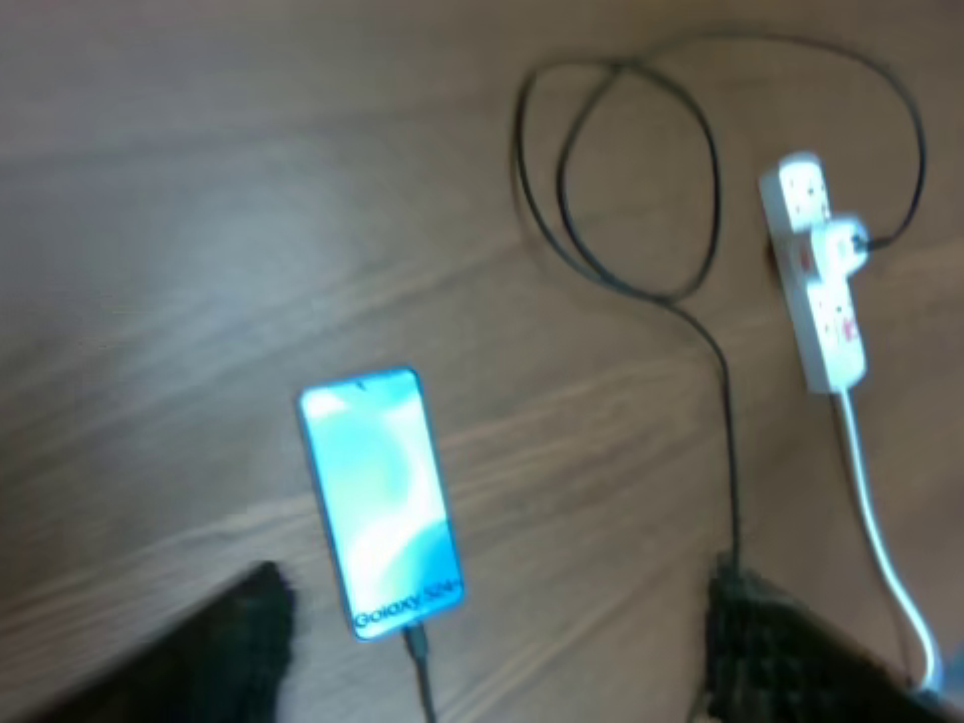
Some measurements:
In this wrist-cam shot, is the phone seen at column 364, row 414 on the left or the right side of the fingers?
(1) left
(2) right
1
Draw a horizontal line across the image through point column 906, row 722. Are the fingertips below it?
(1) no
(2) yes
1
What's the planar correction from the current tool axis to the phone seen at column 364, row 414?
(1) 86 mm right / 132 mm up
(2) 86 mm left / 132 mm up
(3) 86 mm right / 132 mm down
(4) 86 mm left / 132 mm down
4
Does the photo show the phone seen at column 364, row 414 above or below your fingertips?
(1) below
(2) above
2
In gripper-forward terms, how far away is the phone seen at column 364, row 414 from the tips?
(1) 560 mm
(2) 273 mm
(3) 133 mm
2
